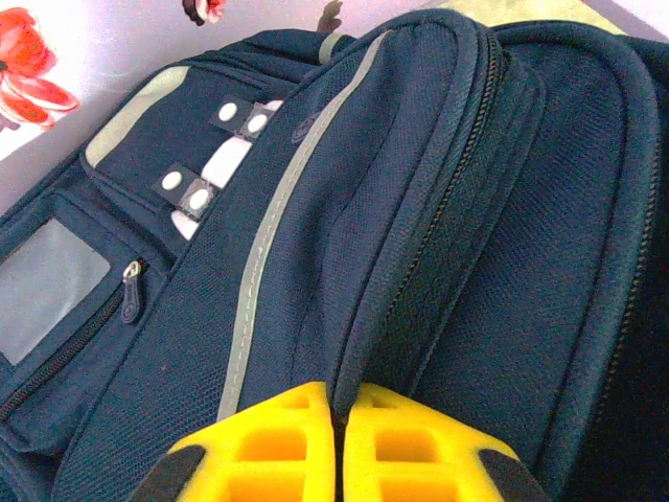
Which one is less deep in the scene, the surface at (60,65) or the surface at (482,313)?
surface at (482,313)
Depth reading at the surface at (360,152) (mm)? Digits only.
113
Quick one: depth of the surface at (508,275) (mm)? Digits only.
99
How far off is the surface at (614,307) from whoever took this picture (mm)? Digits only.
85
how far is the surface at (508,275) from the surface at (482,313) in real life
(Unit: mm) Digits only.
11
